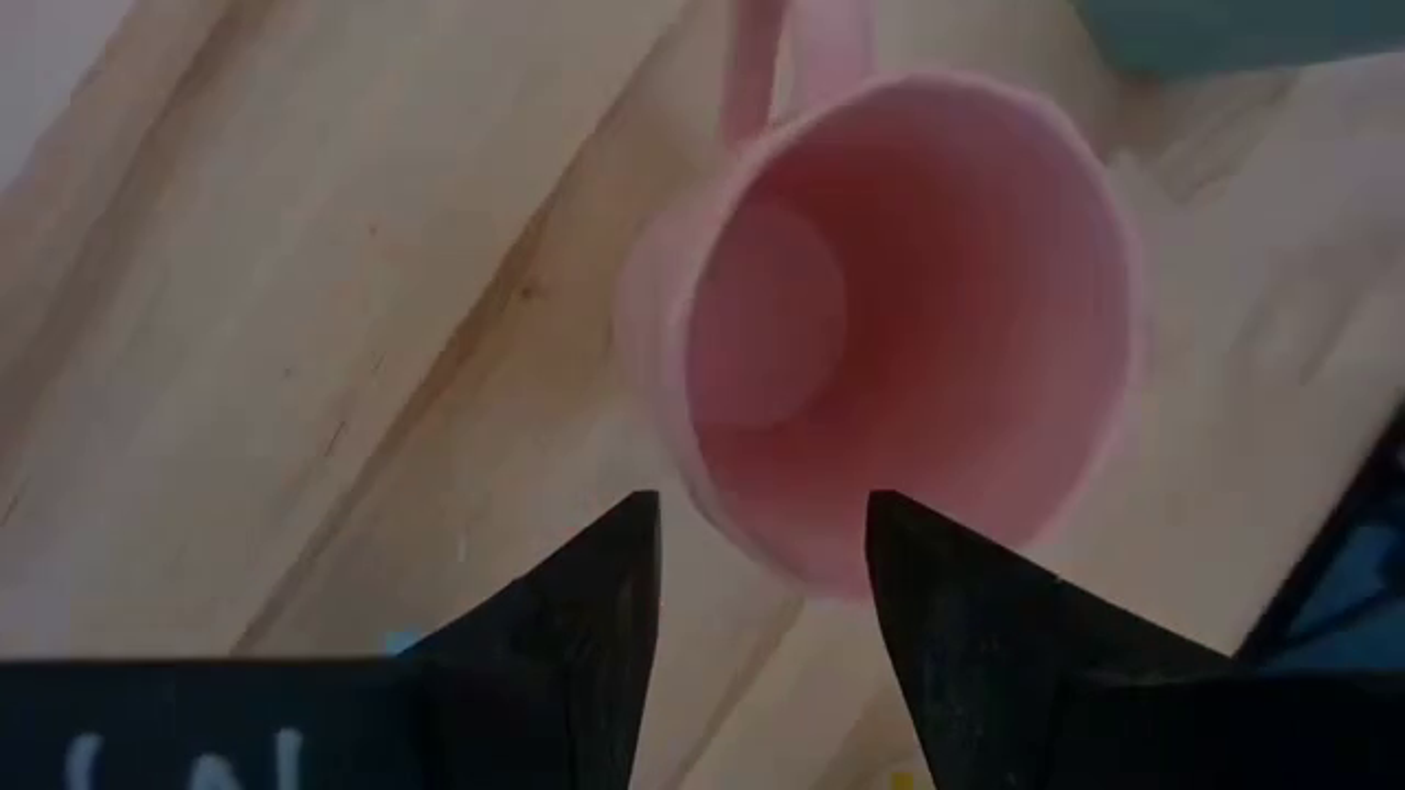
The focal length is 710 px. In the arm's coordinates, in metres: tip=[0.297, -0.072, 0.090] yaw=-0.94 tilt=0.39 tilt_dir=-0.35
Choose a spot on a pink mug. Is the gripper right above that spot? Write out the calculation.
Pink mug: at (874, 310)
Where the gripper would land: (742, 504)
Offset right in the picture ≈ 0.064 m
Offset up in the picture ≈ 0.033 m
Picture right, in the arm's axes = (cos(yaw), sin(yaw)) = (cos(-0.94), sin(-0.94)) = (0.590, -0.808)
Picture up, in the arm's axes = (-sin(yaw), cos(yaw)) = (0.808, 0.590)
Move = offset right × picture right + offset up × picture up = 0.064 × (0.590, -0.808) + 0.033 × (0.808, 0.590) = (0.064, -0.032) m
Goal = tip + move = (0.297, -0.072) + (0.064, -0.032) = (0.361, -0.104) m
Length of the move = √(0.064² + (-0.032)²) = 0.072 m
Lined up (within 0.02 m)? 0.072 ≥ 0.02, so no
